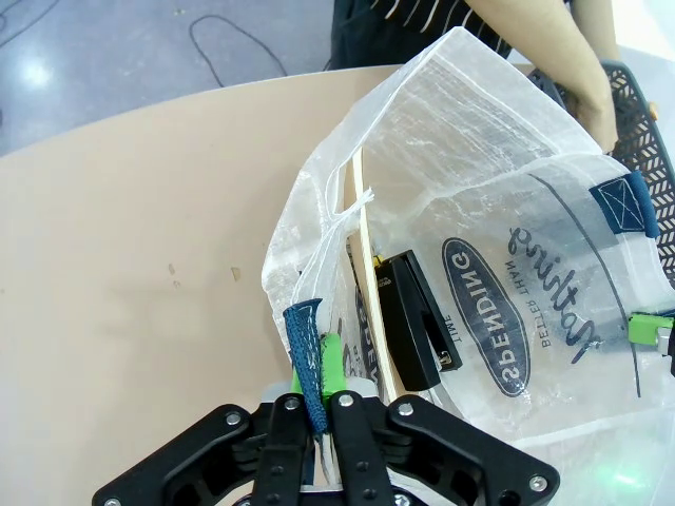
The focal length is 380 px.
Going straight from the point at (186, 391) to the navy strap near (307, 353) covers 10 inches.
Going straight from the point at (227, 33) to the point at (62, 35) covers 32 inches.
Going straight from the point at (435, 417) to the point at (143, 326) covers 11 inches.
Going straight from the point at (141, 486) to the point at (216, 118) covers 14 inches.
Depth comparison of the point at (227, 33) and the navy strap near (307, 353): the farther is the point at (227, 33).
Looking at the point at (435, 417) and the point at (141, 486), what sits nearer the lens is the point at (141, 486).
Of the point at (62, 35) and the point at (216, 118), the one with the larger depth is the point at (62, 35).
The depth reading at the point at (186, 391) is 12 inches.
